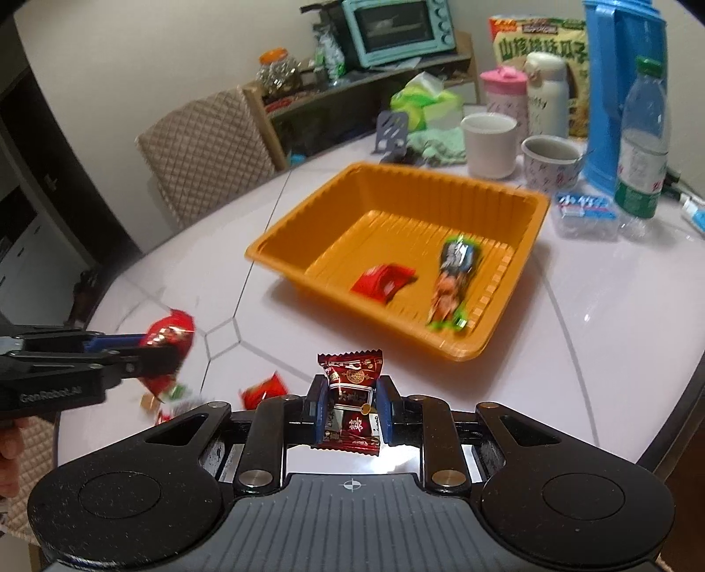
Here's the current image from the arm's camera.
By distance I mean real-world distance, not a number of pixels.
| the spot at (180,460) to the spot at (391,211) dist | 17 inches |
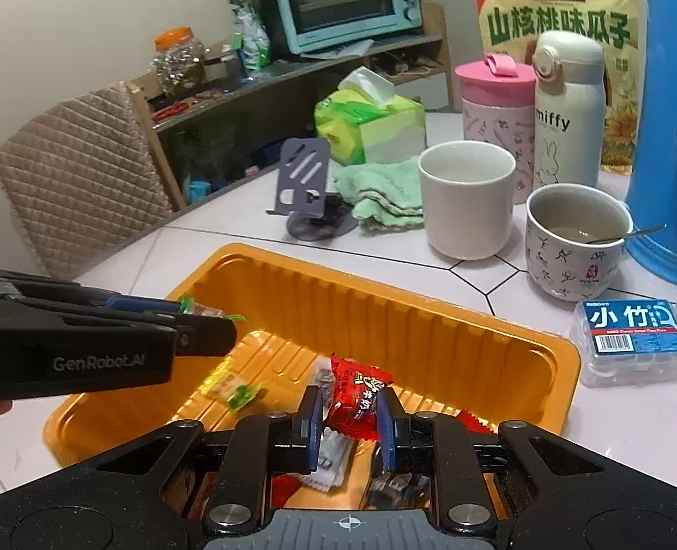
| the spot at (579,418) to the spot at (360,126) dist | 15 inches |
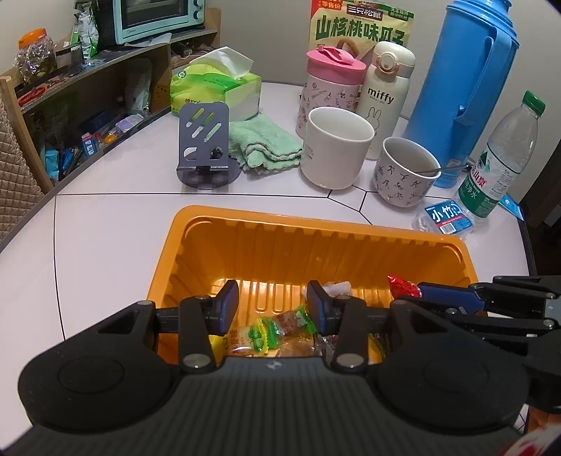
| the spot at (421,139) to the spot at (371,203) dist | 6 inches |
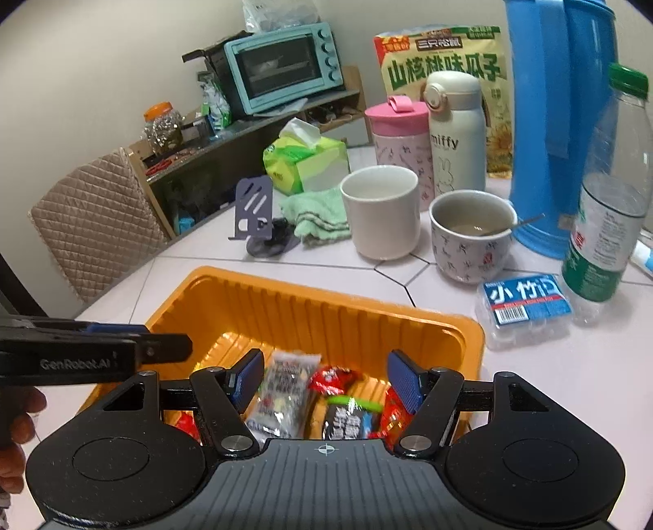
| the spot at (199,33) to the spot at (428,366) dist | 56 inches |
